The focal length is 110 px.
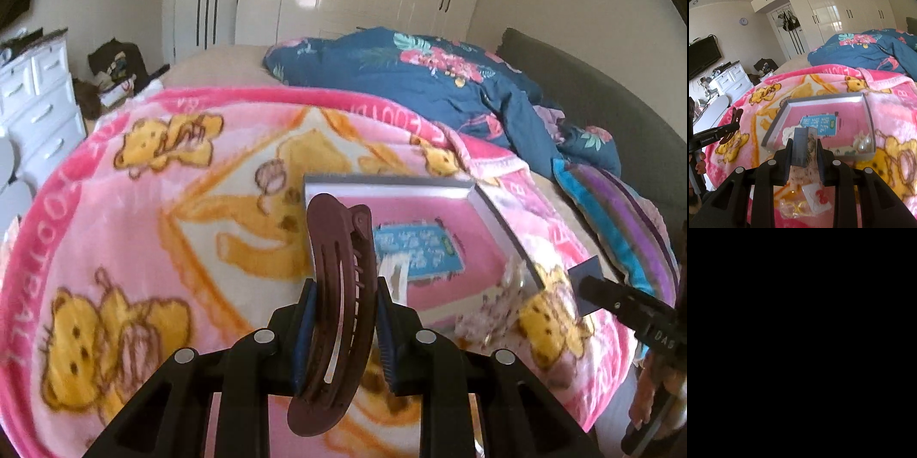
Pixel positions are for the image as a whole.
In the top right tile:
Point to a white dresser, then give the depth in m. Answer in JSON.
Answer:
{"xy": [733, 79], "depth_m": 1.266}

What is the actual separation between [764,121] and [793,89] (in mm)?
246

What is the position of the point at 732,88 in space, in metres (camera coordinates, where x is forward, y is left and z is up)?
(1.263, 0.997, 0.364)

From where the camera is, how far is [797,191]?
7.75 inches

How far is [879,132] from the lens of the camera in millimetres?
232

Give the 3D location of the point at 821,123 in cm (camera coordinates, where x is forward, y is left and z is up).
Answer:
(33.1, -5.7, -3.0)

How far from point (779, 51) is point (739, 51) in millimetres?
1540

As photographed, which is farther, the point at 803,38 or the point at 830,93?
the point at 803,38

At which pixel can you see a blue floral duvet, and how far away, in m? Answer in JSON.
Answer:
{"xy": [875, 49], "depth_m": 0.383}

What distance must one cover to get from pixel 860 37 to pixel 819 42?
84.94 inches

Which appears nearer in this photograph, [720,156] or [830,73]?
[720,156]

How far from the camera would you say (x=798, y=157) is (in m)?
0.11

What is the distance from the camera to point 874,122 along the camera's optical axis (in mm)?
261

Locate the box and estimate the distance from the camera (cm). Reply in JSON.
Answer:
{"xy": [868, 112], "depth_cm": 26.8}

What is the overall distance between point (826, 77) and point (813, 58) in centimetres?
32.8

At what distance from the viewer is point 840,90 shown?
17.05 inches

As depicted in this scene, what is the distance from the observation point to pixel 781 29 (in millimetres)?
2505

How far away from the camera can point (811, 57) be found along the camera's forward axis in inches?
30.96

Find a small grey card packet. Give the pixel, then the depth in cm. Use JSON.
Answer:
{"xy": [803, 147], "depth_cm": 11.0}

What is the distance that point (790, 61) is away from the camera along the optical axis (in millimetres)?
1315

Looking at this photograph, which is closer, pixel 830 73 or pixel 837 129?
pixel 837 129
